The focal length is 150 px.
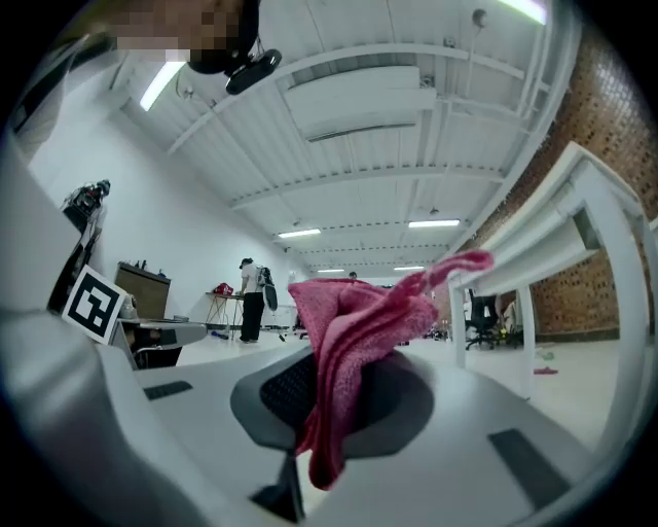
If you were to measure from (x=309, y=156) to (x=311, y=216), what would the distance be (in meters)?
1.649

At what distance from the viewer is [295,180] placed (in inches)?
107.65

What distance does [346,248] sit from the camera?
17.780ft

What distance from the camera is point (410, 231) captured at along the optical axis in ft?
13.328

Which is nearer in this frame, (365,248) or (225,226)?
(225,226)

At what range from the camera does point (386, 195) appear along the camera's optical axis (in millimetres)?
2924

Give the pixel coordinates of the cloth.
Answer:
(352, 327)

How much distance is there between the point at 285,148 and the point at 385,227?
2.899m

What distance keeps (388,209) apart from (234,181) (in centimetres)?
335.9

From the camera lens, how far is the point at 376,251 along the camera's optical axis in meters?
5.430

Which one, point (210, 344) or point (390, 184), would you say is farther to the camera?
point (390, 184)

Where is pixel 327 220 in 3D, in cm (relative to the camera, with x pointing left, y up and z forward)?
(15.4, 111.9, 391.9)

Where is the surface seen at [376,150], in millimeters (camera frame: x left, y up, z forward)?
(-669, 1754, 2050)

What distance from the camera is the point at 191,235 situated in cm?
235.2

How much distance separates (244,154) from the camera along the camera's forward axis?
2107 mm

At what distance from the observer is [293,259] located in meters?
5.900

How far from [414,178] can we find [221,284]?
4.151m

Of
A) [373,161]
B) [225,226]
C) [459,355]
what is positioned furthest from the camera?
[225,226]
